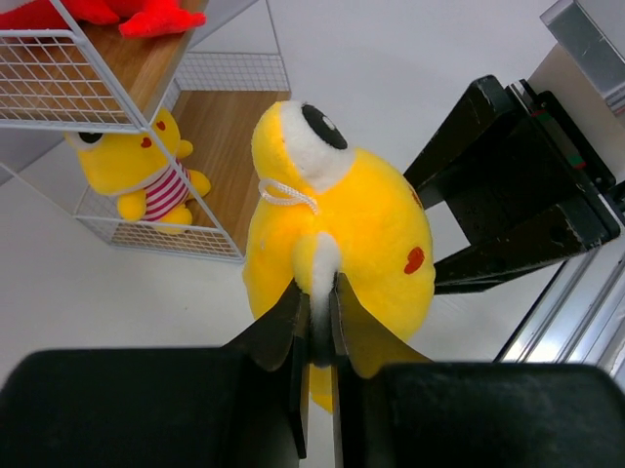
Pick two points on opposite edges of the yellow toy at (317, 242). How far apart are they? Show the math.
True size ~ 8.3 cm
Endpoints: (250, 304), (396, 170)
Size in pixels = sqrt((396 - 250)**2 + (304 - 170)**2) = 198 px
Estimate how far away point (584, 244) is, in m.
0.143
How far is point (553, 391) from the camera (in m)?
0.032
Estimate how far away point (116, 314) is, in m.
0.470
